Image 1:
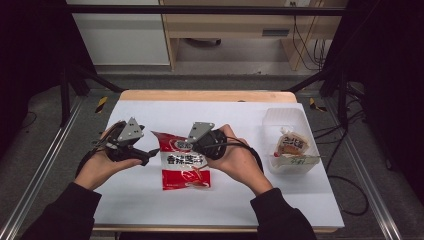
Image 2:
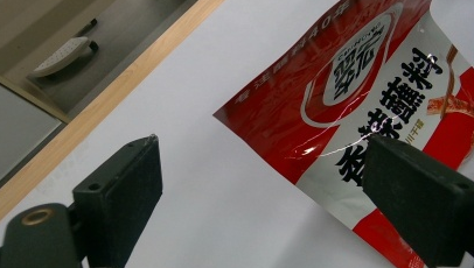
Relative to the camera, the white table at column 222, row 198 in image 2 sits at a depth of 10 in.
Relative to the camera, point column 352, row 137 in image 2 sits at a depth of 7 in.
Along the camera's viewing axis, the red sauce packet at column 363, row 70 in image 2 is 6 in out.
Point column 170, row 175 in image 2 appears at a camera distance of 11 in.
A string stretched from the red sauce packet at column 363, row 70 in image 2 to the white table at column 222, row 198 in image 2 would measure 7 in.
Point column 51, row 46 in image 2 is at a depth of 45 in.
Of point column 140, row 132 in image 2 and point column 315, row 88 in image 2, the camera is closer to point column 315, row 88 in image 2.
